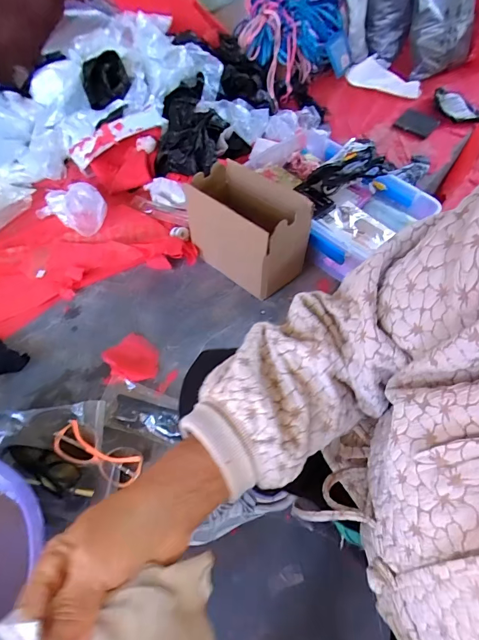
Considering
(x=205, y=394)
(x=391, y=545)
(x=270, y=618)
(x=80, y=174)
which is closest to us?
(x=391, y=545)

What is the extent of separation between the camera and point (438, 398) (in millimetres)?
205

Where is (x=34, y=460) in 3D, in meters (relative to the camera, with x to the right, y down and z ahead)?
(-0.307, 0.209, 0.561)

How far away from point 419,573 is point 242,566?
0.543 m

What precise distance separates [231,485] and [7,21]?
142.3 cm

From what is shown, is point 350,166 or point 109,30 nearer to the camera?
point 350,166

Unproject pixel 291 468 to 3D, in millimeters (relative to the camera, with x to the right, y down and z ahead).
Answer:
(39, 110, 278)

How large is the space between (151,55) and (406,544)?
1.180 metres

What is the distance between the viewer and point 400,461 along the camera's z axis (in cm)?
22.9

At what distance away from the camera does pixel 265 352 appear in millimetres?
314

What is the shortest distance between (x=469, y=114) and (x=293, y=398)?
51.29 inches

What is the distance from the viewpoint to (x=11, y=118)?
3.074 feet

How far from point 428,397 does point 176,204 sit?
759 mm

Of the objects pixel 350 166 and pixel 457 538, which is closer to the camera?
pixel 457 538

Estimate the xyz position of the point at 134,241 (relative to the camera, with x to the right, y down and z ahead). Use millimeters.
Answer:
(-224, -168, 800)

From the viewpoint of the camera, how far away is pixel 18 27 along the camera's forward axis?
1108 millimetres

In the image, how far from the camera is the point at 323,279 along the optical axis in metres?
0.764

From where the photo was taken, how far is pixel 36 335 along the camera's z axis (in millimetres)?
694

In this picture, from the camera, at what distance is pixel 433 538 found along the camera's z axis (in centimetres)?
20.7

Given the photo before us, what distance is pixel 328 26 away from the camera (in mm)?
1180

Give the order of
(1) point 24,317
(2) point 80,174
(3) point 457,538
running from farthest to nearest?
(2) point 80,174, (1) point 24,317, (3) point 457,538

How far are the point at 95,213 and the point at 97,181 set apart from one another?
0.125m

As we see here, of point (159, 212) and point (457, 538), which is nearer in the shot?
point (457, 538)
